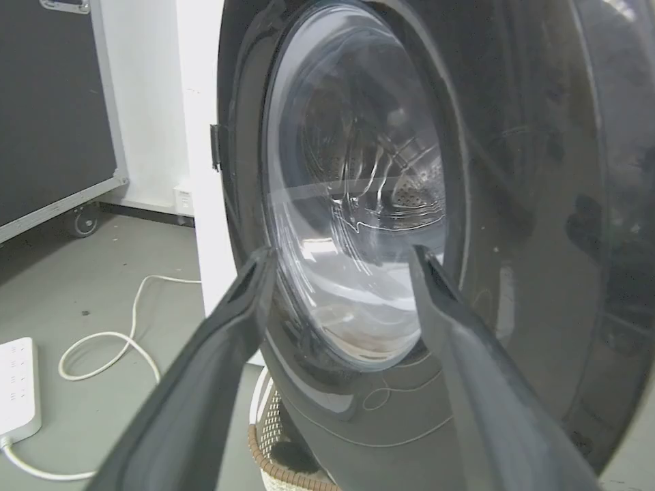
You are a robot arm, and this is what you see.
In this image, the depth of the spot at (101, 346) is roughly 29.8 in.
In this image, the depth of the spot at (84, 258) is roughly 41.7 in.
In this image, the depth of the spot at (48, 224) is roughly 47.9 in.
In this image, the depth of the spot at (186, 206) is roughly 47.5 in.
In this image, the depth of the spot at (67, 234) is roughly 46.8 in.
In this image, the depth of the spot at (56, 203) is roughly 38.5 in.
